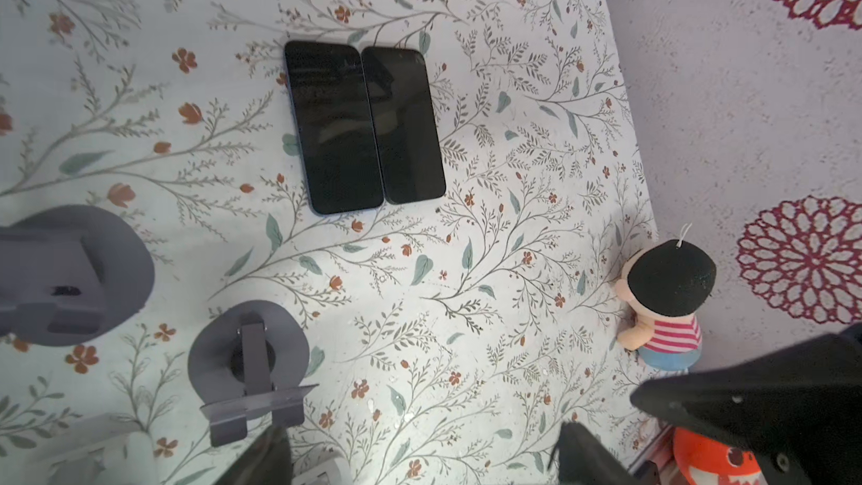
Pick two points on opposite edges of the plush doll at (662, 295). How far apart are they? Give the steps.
True size ≈ 17.2 cm
Edges: (649, 365), (673, 240)
Size in pixels = √((673 − 649)² + (365 − 240)²) = 127 px
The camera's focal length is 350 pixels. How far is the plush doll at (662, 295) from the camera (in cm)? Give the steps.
Depth = focal length × true size ÷ size in pixels = 350 × 17.2 ÷ 127 = 47.4 cm
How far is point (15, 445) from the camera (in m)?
0.218
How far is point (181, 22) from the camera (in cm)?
27.9
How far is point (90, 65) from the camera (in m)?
0.249
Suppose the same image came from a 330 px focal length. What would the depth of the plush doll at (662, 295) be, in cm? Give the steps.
Depth = focal length × true size ÷ size in pixels = 330 × 17.2 ÷ 127 = 44.7 cm
